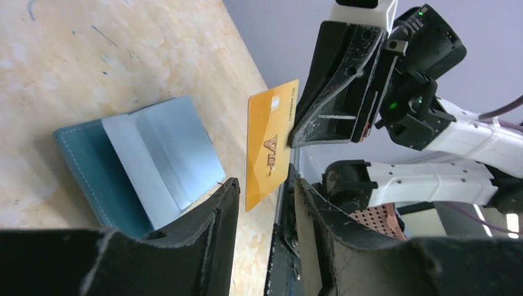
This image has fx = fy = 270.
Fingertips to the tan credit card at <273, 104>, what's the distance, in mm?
50
